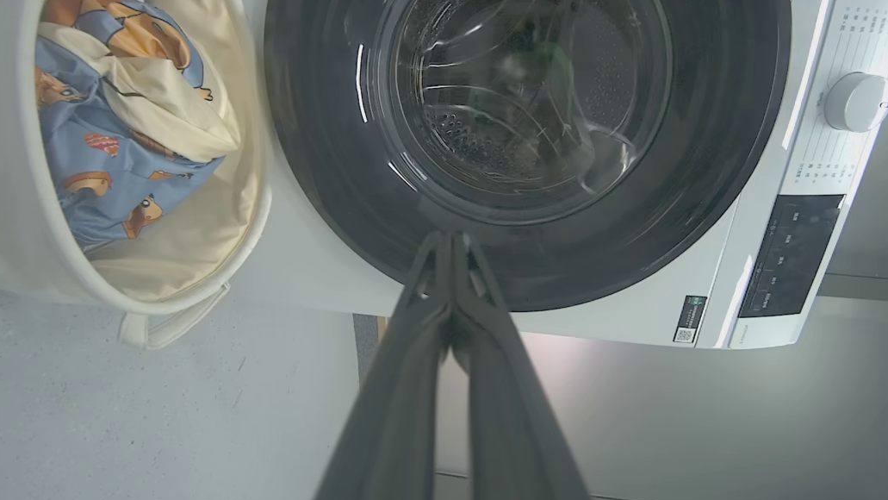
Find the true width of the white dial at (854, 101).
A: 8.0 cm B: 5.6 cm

B: 5.6 cm

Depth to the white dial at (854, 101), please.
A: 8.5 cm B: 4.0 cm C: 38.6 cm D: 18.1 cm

C: 38.6 cm

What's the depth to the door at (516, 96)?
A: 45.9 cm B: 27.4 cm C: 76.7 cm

A: 45.9 cm

